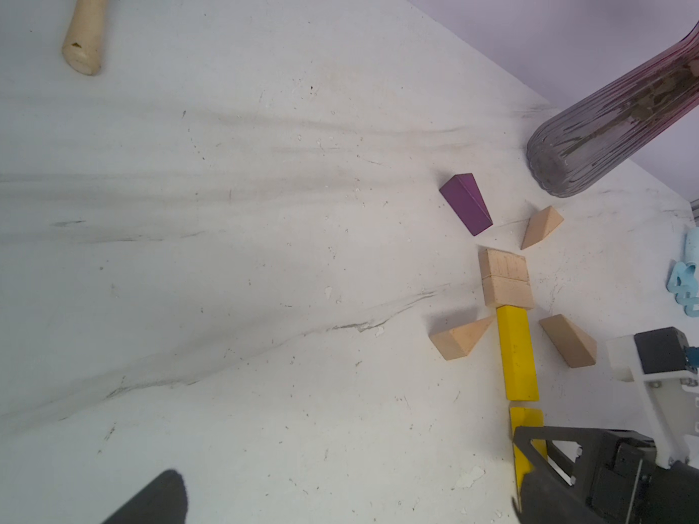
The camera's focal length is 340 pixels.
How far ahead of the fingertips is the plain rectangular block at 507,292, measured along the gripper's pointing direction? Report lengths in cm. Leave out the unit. 25.7
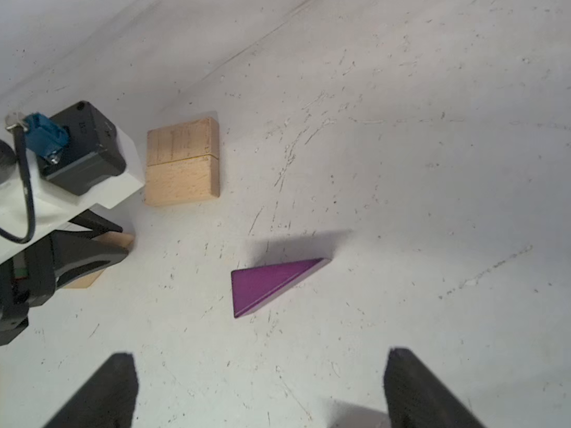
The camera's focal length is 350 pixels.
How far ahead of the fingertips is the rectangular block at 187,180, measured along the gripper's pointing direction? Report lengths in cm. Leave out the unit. 17.6
